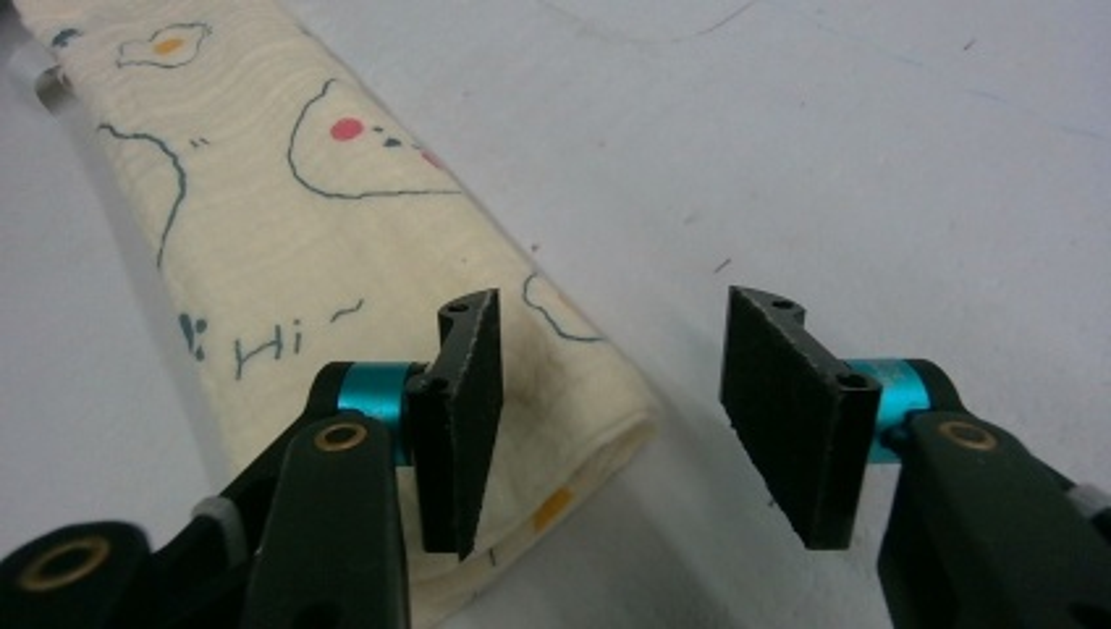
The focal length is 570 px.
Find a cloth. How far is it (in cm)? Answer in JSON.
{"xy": [318, 231], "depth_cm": 12.9}
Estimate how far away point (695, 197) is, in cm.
13.6
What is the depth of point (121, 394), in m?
0.145
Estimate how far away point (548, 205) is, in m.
0.144
